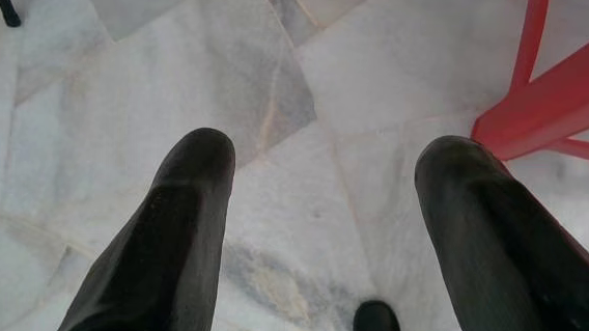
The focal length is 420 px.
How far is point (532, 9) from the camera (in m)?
0.587
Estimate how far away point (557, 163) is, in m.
0.652
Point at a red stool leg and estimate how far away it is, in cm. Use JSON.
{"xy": [578, 95], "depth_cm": 43.2}
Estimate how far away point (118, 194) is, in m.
0.718
